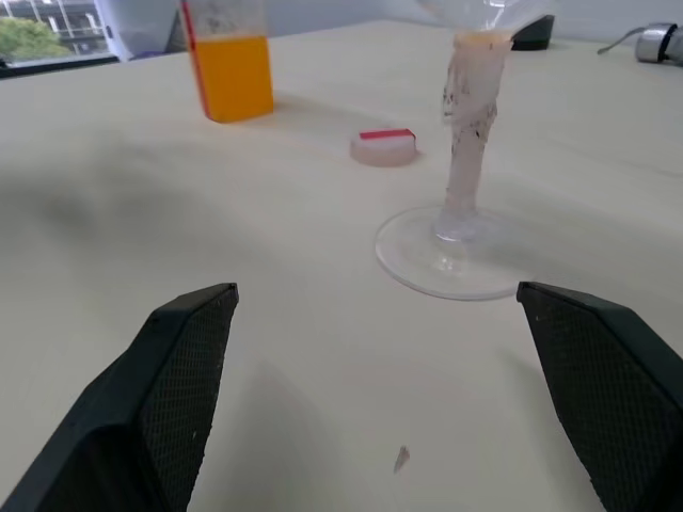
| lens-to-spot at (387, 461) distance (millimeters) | 102 |
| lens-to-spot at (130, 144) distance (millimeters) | 310 |
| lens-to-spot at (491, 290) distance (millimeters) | 149 |
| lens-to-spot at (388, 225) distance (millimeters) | 186 |
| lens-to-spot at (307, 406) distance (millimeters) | 114 |
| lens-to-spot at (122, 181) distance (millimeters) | 253 |
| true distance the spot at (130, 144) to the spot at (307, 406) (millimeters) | 274 |
